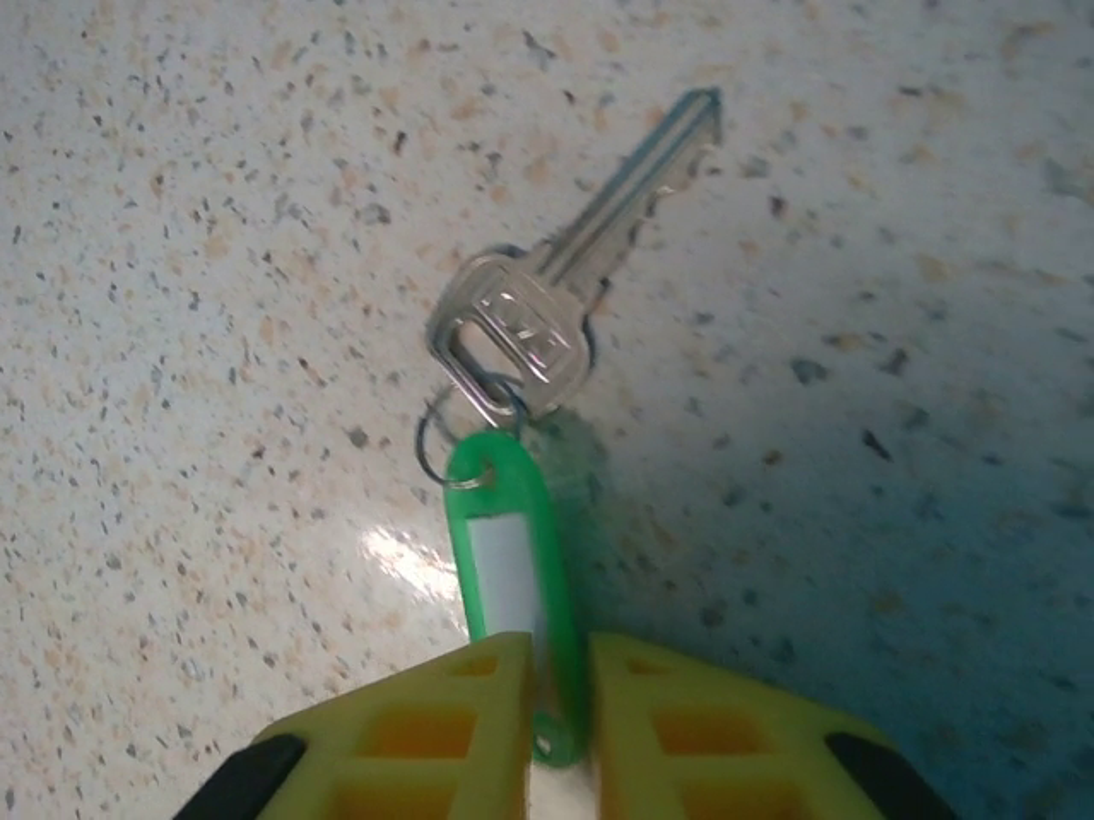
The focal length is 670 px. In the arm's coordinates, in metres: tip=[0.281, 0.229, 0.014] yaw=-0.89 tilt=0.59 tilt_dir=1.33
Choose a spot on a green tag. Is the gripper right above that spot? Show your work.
Green tag: at (501, 556)
Going straight down, the gripper lands at: (559, 665)
Offset right in the image ≈ -0.008 m
Offset up in the image ≈ 0.016 m
Image right, in the arm's axes = (cos(yaw), sin(yaw)) = (cos(-0.89), sin(-0.89)) = (0.629, -0.777)
Image up, in the arm's axes = (-sin(yaw), cos(yaw)) = (0.777, 0.629)
Move = offset right * image right + offset up * image up = -0.008 * (0.629, -0.777) + 0.016 * (0.777, 0.629) = (0.007, 0.016) m
Target = tip + move = (0.281, 0.229) + (0.007, 0.016) = (0.288, 0.245) m
Distance to move = sqrt(0.007^2 + 0.016^2) = 0.017 m
Lined up (within 0.02 m)? 0.017 < 0.02, so yes
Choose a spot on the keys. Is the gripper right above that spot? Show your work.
Keys: at (564, 291)
Going straight down, the gripper lands at: (559, 665)
Offset right in the image ≈ 0.000 m
Offset up in the image ≈ 0.053 m
Image right, in the arm's axes = (cos(yaw), sin(yaw)) = (cos(-0.89), sin(-0.89)) = (0.629, -0.777)
Image up, in the arm's axes = (-sin(yaw), cos(yaw)) = (0.777, 0.629)
Move = offset right * image right + offset up * image up = 0.000 * (0.629, -0.777) + 0.053 * (0.777, 0.629) = (0.041, 0.033) m
Target = tip + move = (0.281, 0.229) + (0.041, 0.033) = (0.322, 0.262) m
Distance to move = sqrt(0.041^2 + 0.033^2) = 0.053 m
Lined up (within 0.02 m)? 0.053 >= 0.02, so no
